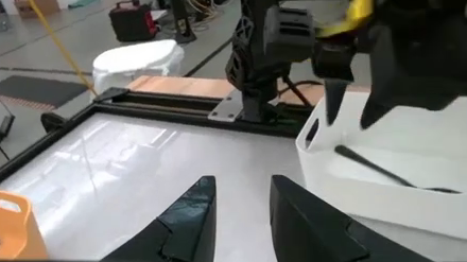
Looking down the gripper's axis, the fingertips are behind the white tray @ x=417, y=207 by 7.3 inches.
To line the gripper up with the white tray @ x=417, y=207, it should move 7.4 inches right and 4.7 inches down.
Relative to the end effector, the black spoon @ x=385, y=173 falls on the right.
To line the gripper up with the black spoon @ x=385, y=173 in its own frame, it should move 8.1 inches right and 5.2 inches down.
